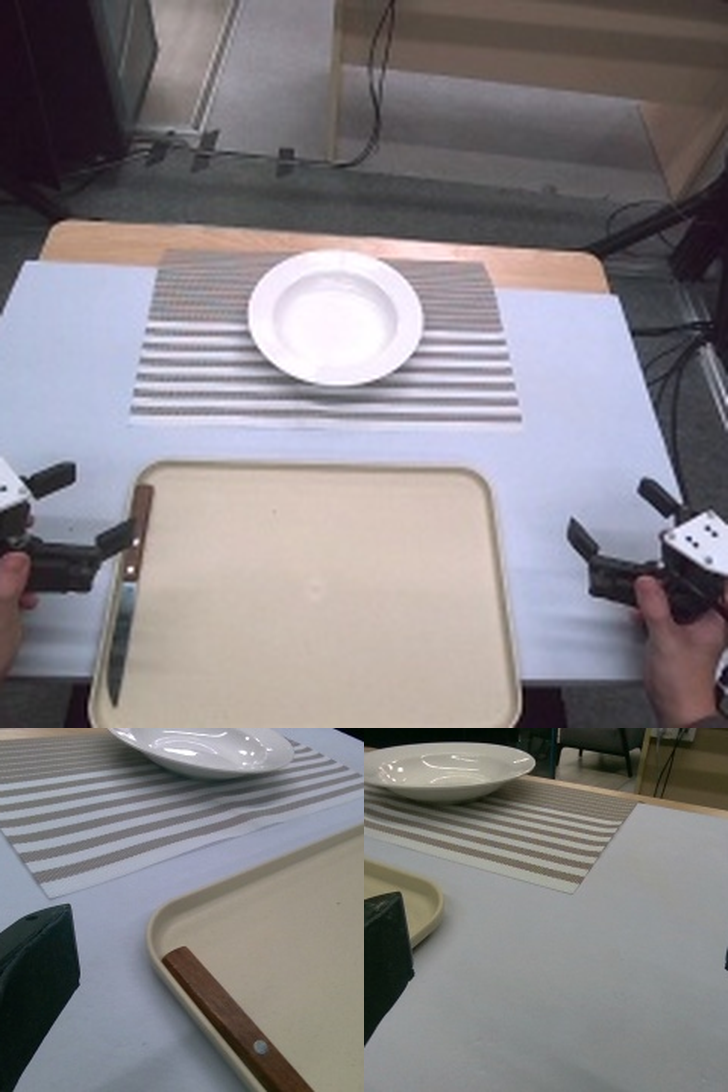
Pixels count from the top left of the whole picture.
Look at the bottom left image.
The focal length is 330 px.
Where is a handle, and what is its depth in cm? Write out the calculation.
Pixel: (225, 1016)
Edge pixels: (223, 1037), (247, 1016)
Apparent size = sqrt((247 - 223)^2 + (1037 - 1016)^2) = 32 px
Physical size ≈ 1.4 cm
Depth = focal length * physical size / apparent size = 330 * 1.4 / 32 = 14.4 cm
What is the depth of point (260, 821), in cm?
31.2
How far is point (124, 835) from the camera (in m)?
0.255
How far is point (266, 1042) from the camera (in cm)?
14.0
